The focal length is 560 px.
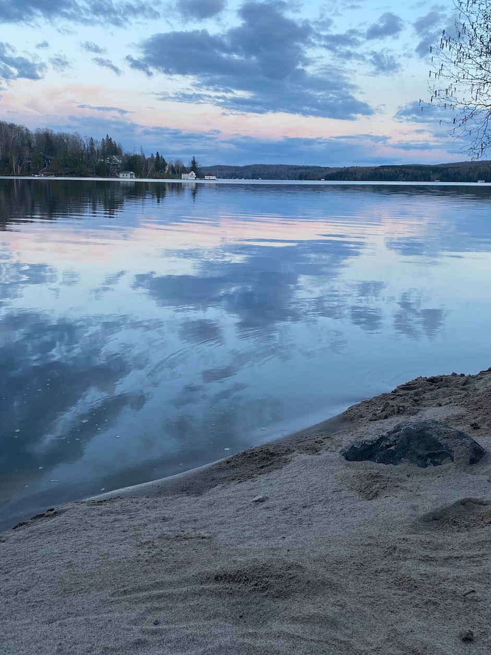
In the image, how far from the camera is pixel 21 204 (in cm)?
3656

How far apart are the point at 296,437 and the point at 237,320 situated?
4644 mm

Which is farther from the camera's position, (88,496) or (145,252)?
(145,252)

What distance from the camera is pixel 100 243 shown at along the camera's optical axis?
18970mm

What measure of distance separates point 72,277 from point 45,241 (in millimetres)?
6804

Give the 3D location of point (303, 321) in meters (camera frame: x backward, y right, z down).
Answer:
(-10.37, 1.07, -0.12)

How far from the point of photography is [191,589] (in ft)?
9.76

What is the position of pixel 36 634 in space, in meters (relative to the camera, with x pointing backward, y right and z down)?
(-2.69, -1.00, 1.46)

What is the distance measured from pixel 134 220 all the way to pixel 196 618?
1083 inches

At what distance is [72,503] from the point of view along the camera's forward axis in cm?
463

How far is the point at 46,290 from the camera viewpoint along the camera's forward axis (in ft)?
38.8

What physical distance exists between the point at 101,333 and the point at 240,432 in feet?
12.8

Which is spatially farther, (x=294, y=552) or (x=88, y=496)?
(x=88, y=496)

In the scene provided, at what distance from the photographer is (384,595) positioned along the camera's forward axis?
284 cm

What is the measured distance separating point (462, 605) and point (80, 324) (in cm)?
790

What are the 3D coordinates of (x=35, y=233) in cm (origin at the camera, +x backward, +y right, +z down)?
(-2123, -802, -360)

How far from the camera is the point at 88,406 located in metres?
6.52

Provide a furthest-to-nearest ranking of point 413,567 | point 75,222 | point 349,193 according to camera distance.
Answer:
point 349,193, point 75,222, point 413,567

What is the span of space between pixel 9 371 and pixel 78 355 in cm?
100

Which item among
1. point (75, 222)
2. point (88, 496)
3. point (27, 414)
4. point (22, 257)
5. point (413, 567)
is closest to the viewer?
point (413, 567)

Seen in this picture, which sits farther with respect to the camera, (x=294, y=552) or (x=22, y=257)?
(x=22, y=257)

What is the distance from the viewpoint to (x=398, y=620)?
2650mm

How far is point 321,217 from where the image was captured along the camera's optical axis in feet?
112
